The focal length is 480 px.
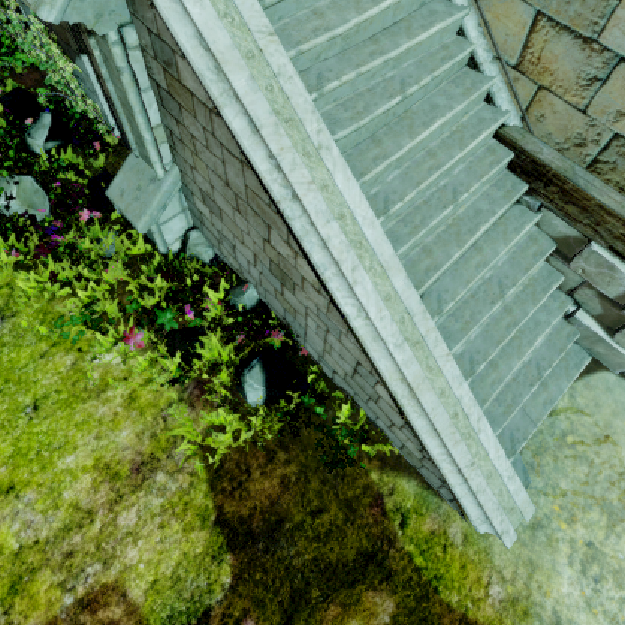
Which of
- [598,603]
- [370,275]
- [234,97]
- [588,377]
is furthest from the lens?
[588,377]

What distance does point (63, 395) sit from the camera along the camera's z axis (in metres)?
5.26

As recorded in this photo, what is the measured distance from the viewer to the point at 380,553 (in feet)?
15.8

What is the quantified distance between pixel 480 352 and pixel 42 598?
175 inches

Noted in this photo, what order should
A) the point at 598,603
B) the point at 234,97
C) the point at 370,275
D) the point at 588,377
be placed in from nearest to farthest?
the point at 234,97 < the point at 370,275 < the point at 598,603 < the point at 588,377

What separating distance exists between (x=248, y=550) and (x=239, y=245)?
9.39 ft

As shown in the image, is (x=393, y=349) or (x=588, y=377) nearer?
(x=393, y=349)

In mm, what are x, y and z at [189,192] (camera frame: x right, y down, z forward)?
(-1318, -1313, 5069)

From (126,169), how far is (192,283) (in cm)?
146

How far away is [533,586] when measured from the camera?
15.5 ft

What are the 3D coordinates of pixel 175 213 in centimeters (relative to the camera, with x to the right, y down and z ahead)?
(-156, -116, 544)

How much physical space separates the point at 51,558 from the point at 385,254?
4010 millimetres

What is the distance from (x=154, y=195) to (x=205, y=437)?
8.37 ft

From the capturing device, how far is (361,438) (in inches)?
201

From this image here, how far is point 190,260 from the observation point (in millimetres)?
5879

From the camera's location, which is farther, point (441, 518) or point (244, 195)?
point (441, 518)

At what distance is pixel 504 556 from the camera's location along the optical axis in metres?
4.82

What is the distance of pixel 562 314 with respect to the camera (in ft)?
16.8

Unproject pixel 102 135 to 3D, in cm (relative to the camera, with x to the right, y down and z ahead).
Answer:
(-300, -256, 670)

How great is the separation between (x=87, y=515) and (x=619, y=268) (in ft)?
18.1

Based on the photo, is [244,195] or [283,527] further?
[283,527]

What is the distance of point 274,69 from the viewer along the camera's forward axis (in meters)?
3.17

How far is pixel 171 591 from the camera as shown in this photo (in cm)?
465
